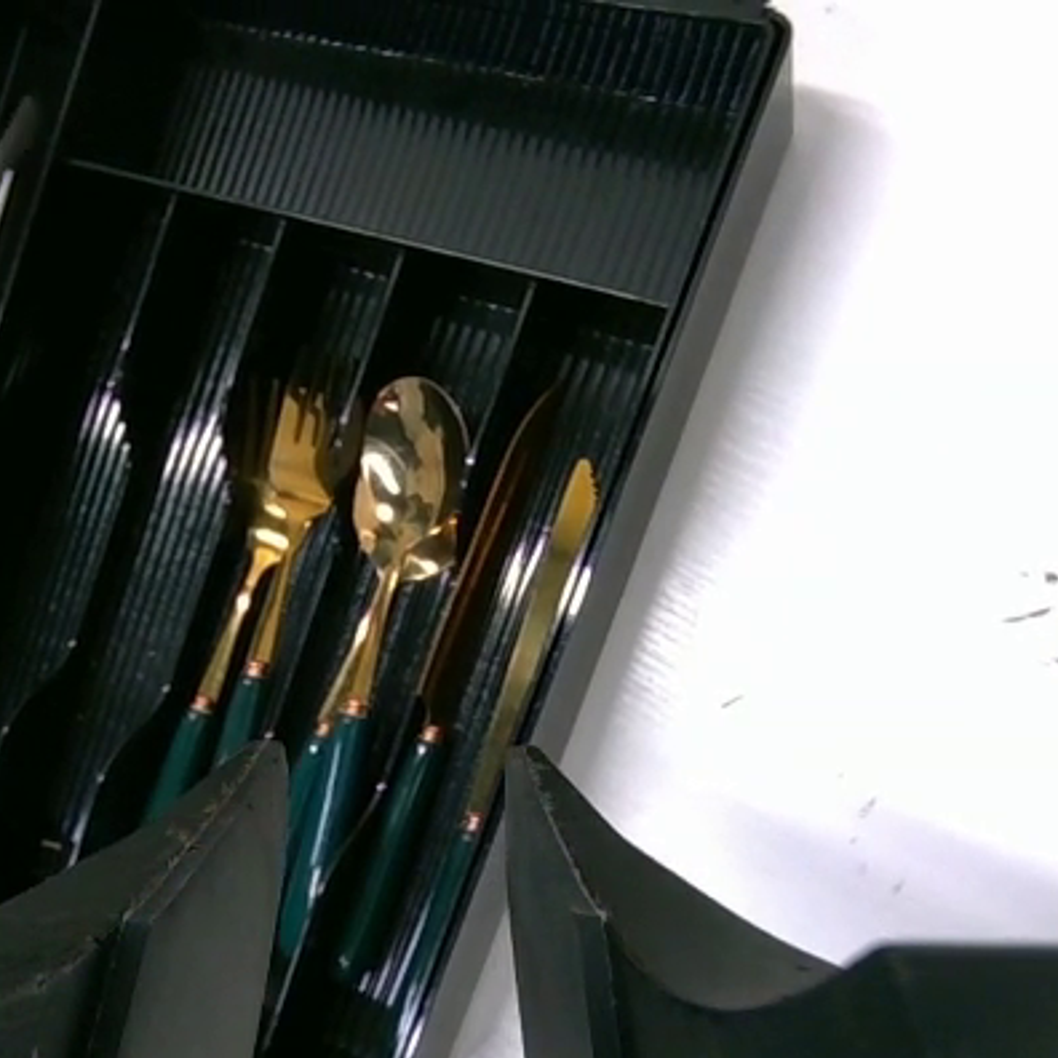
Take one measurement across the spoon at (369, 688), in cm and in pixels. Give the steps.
Actual size ≈ 14.4 cm
Opposite edges: (335, 855), (432, 387)
Size in the image = sqrt((432 - 335)^2 + (855 - 387)^2) = 478 px
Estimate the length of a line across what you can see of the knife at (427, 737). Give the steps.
Actual size ≈ 18.5 cm
Opposite edges: (351, 977), (535, 404)
Size in the image = sqrt((535 - 351)^2 + (977 - 404)^2) = 602 px
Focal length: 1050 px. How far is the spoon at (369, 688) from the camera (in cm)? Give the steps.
Depth = focal length * actual size / size in the image = 1050 * 14.4 / 478 = 31.6 cm
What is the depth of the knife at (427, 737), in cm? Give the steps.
Depth = focal length * actual size / size in the image = 1050 * 18.5 / 602 = 32.3 cm
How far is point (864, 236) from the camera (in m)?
0.297
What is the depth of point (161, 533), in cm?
36.6
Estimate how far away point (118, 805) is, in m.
0.352
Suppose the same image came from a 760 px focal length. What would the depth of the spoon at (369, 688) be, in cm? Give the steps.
Depth = focal length * actual size / size in the image = 760 * 14.4 / 478 = 22.9 cm
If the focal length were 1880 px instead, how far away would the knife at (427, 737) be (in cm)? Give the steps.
Depth = focal length * actual size / size in the image = 1880 * 18.5 / 602 = 57.8 cm
